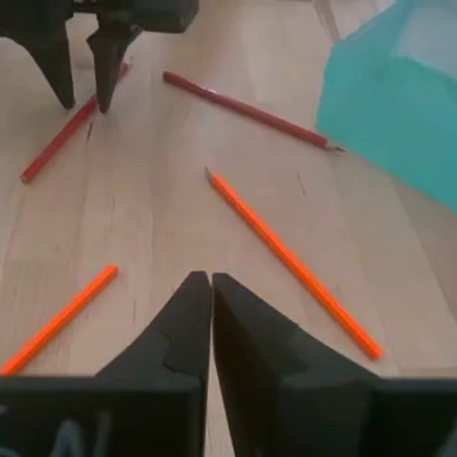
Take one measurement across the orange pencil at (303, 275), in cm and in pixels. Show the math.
True size ≈ 17.4 cm
Edge pixels: (206, 169), (379, 357)
Size in pixels = sqrt((379 - 206)^2 + (357 - 169)^2) = 255 px
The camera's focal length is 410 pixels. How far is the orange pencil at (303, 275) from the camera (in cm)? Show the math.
Distance = focal length * true size / size in pixels = 410 * 17.4 / 255 = 28.0 cm
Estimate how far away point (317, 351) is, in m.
0.066
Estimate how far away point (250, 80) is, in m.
0.394
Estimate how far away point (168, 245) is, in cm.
27.9
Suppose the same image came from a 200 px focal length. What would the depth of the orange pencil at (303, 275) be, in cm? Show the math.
Distance = focal length * true size / size in pixels = 200 * 17.4 / 255 = 13.6 cm
